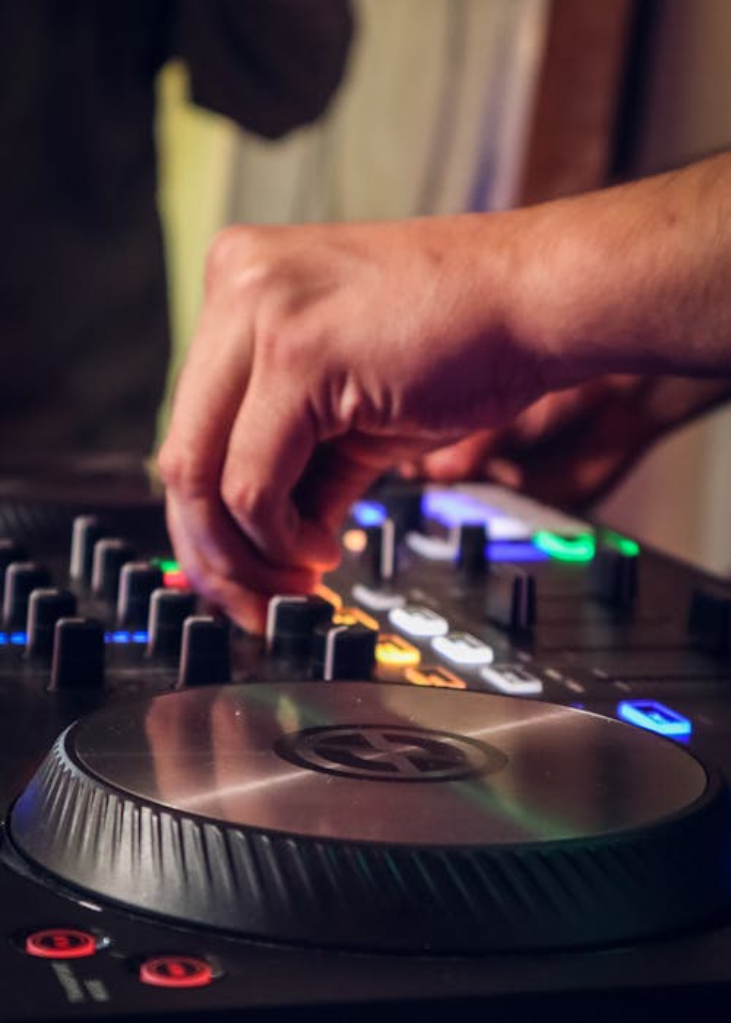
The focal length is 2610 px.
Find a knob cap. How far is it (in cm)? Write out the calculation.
Position in the image: (78, 655)
Opposite edges: (75, 687), (81, 618)
Apparent span = sqrt((81 - 75)**2 + (687 - 618)**2) = 69 px
True span ~ 1.9 cm
Distance from the camera = focal length * true span / apparent span = 2610 * 1.9 / 69 = 71.9 cm
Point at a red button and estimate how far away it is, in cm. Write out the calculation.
Position in the image: (176, 972)
Opposite edges: (139, 971), (212, 972)
Apparent span = sqrt((212 - 139)**2 + (972 - 971)**2) = 73 px
True span ~ 1.5 cm
Distance from the camera = focal length * true span / apparent span = 2610 * 1.5 / 73 = 53.6 cm
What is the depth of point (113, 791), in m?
0.568
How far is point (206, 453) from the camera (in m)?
0.825
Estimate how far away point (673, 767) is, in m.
0.597
